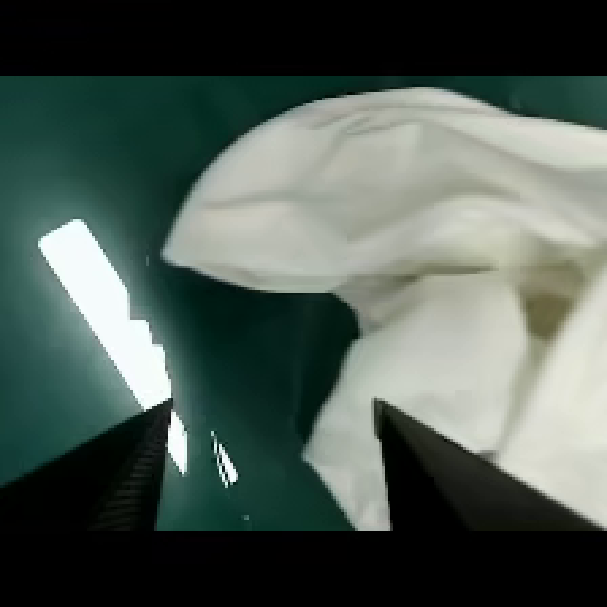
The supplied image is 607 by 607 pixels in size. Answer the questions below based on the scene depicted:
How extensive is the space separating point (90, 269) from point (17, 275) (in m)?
0.03

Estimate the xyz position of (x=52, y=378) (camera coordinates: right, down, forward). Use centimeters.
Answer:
(-10.3, 2.9, 29.2)

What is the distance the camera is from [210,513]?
314 mm

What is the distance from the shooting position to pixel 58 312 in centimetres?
28.9

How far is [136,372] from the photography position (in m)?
0.30

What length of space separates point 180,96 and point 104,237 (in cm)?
7.0

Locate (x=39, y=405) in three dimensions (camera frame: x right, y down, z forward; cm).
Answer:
(-11.0, 4.1, 29.3)

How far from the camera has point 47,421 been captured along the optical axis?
0.29 meters

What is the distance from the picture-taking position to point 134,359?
0.30 metres

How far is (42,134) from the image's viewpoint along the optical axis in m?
0.28

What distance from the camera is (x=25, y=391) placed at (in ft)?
0.95

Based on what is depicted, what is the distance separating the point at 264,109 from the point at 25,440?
182 mm

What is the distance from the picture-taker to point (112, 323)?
0.962ft

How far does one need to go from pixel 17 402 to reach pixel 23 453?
24mm

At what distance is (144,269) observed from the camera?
0.29 m

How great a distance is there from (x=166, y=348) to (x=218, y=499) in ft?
0.26

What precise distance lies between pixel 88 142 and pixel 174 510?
0.572ft

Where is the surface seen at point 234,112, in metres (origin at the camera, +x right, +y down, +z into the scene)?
(-0.021, -0.089, 0.286)
